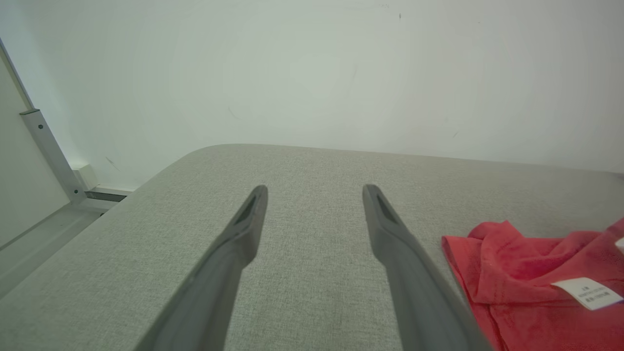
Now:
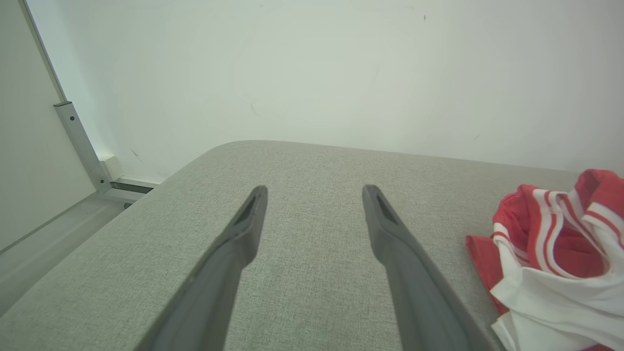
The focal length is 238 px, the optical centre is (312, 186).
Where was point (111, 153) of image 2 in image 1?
[85, 161]
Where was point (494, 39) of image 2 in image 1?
[467, 36]
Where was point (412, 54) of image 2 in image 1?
[388, 53]
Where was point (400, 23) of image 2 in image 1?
[375, 22]
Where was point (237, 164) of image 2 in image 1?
[212, 170]
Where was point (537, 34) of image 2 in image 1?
[510, 31]
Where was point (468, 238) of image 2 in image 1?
[443, 238]
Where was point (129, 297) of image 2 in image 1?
[89, 318]
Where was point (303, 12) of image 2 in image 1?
[277, 12]
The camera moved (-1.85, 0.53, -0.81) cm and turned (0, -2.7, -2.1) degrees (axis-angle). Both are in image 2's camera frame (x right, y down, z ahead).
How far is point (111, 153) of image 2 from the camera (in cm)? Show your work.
In image 1: (85, 161)
Lens distortion: too large to triangulate
Depth by eye ≈ 85.6 cm
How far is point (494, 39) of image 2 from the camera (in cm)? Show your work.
In image 1: (467, 36)
Lens distortion: too large to triangulate
Depth by eye ≈ 49.1 cm
